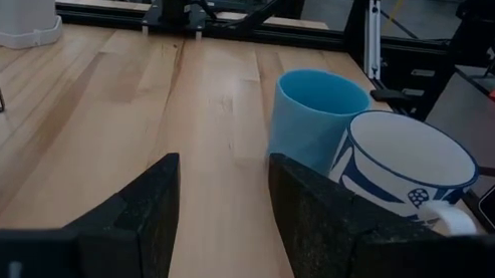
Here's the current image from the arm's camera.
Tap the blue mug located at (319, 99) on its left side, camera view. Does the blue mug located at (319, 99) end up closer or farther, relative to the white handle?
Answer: closer
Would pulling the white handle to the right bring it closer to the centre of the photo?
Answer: no
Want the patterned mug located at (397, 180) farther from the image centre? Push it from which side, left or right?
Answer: left
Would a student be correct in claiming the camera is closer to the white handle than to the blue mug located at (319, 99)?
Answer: yes
